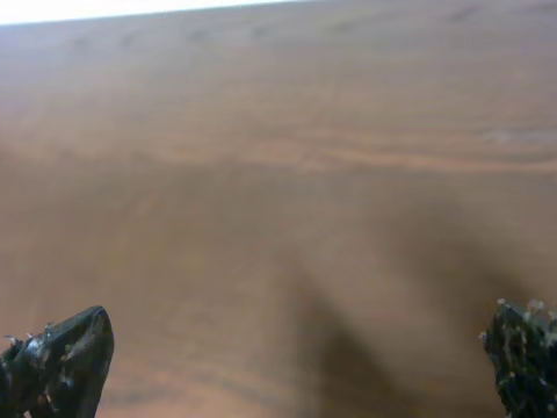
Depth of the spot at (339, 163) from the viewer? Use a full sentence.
Seen from the camera, the spot at (339, 163) lies at a depth of 29.5cm.
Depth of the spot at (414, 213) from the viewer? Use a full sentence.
Seen from the camera, the spot at (414, 213) lies at a depth of 25.0cm.
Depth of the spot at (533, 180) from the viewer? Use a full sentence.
Seen from the camera, the spot at (533, 180) lies at a depth of 25.0cm.
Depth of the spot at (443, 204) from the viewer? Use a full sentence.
Seen from the camera, the spot at (443, 204) lies at a depth of 25.0cm.
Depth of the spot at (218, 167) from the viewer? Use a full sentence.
Seen from the camera, the spot at (218, 167) lies at a depth of 31.8cm.
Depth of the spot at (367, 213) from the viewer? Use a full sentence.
Seen from the camera, the spot at (367, 213) lies at a depth of 25.8cm.
